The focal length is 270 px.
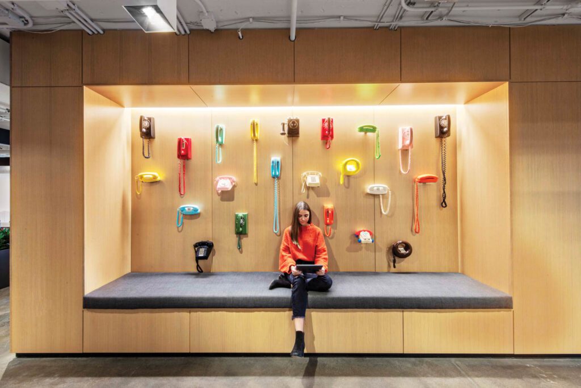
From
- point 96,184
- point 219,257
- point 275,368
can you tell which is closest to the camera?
point 275,368

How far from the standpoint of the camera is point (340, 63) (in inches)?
100

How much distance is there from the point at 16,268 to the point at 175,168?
5.65 ft

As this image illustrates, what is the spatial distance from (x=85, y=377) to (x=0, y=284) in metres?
3.41

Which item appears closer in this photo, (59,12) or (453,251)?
(59,12)

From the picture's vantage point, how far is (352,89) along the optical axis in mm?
2684

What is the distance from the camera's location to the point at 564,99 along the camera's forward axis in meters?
2.48

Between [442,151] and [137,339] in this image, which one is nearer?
[137,339]

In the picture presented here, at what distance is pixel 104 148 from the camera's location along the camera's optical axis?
2.83 m

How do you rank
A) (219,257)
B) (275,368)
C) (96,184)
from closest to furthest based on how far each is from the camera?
(275,368) → (96,184) → (219,257)

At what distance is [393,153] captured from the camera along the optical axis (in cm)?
322

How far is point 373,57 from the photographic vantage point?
255 cm

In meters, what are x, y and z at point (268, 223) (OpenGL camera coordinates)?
(-0.27, -0.35, -3.21)

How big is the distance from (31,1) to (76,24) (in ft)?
1.12

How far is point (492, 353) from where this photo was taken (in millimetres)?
2434

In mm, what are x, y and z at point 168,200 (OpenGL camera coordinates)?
(-1475, -76, -3236)

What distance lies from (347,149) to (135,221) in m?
2.71

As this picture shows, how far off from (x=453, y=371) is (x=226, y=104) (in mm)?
3426

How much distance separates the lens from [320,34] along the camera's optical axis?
8.41ft

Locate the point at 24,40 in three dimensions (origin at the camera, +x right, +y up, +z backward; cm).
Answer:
(-254, 147, -255)

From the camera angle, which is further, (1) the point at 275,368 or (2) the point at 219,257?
(2) the point at 219,257

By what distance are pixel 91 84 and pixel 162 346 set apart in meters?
2.57

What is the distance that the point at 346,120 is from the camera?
10.6 ft
